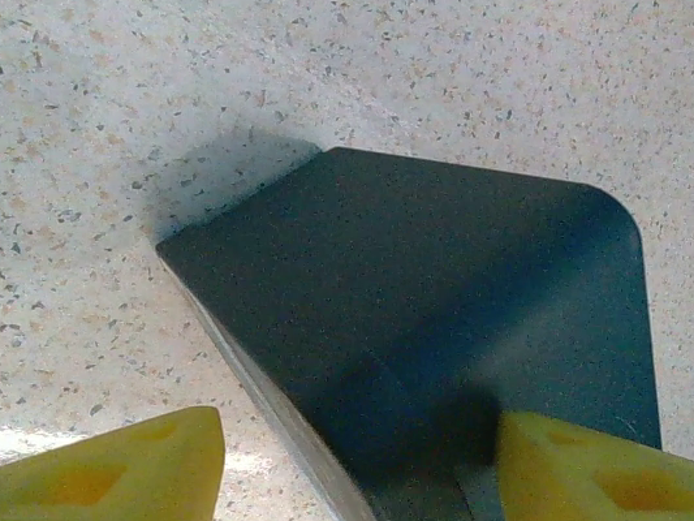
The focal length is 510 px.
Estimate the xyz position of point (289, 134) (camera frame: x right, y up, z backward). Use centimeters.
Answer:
(-2.1, 4.7, -18.9)

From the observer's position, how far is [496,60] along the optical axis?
0.228 metres

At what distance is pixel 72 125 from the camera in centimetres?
15.4

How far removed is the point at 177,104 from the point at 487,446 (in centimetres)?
14.0

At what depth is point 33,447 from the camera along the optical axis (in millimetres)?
174

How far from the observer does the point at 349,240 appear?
12.3cm

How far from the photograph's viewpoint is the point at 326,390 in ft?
0.277

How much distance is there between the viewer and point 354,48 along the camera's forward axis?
0.633 ft

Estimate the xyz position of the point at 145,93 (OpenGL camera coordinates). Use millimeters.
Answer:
(-65, 54, -161)

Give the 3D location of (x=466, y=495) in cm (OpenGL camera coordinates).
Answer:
(2.2, -4.3, -9.3)

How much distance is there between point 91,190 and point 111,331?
4.9 cm

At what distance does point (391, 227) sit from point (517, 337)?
0.144 ft

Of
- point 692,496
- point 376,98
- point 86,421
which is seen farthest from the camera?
point 376,98

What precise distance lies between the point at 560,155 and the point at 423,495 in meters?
0.228

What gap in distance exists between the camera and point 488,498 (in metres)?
0.098

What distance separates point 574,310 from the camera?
9.3 centimetres

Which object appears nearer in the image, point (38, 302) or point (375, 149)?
point (38, 302)

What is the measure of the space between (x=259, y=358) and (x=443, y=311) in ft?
0.118

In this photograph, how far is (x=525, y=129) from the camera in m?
0.249

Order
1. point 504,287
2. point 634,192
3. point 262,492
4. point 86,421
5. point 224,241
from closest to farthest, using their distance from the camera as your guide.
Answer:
point 504,287, point 224,241, point 86,421, point 262,492, point 634,192

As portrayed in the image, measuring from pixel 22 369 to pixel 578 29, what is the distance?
0.282 meters

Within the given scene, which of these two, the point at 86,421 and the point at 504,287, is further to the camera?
the point at 86,421

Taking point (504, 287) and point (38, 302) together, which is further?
point (38, 302)
